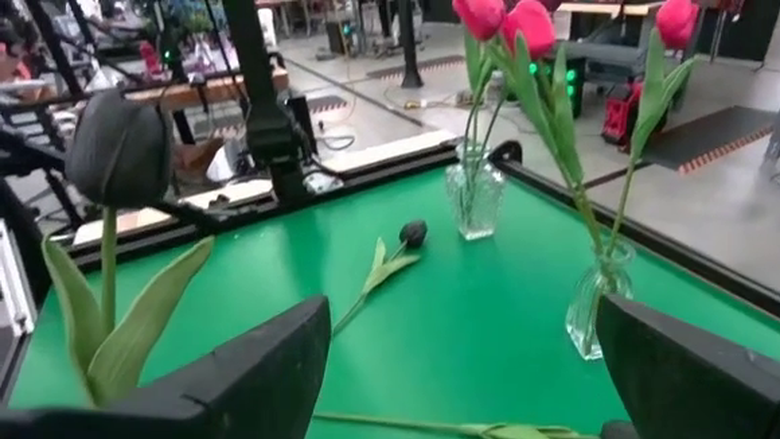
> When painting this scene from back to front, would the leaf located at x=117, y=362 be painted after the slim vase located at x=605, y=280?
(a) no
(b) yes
(b) yes
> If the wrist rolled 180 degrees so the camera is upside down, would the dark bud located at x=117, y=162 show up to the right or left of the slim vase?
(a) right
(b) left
(a) right
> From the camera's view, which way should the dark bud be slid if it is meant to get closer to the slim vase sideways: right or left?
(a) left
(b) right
(b) right
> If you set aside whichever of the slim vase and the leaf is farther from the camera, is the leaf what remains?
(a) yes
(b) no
(a) yes
